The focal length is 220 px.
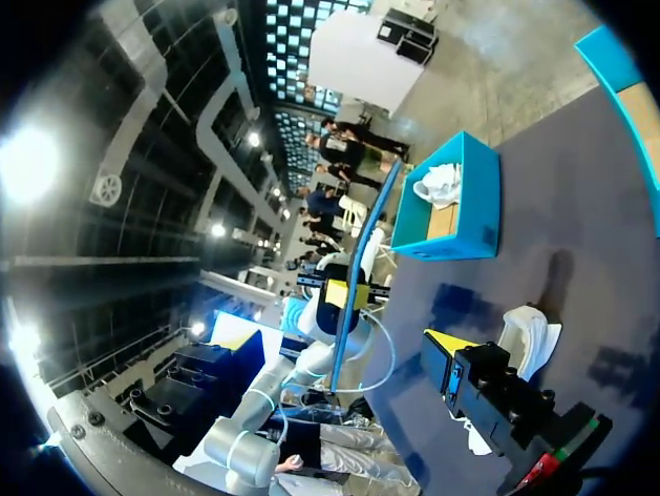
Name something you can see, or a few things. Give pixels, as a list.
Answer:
- shoe (526, 333)

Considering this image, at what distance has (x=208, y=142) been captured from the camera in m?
4.44

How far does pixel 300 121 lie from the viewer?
20.781ft

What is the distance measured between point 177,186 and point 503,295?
18.226 ft

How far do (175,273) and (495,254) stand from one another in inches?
243.19

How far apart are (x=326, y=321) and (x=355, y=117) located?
275.04 inches

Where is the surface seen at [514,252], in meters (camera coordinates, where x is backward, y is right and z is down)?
(-0.355, 0.397, 0.008)

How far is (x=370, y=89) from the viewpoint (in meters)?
4.64

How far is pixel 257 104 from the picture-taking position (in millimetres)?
5627

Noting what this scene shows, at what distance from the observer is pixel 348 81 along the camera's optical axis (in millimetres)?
4565

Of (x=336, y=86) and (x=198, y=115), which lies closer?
(x=198, y=115)

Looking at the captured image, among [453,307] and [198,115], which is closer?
[453,307]

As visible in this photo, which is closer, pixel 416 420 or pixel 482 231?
pixel 482 231

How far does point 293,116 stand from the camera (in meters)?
6.23

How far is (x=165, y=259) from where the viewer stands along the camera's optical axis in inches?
168.04

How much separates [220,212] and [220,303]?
270.6 centimetres

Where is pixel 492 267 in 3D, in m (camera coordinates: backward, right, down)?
(-0.416, 0.380, 0.044)

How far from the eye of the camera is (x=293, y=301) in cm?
327.9
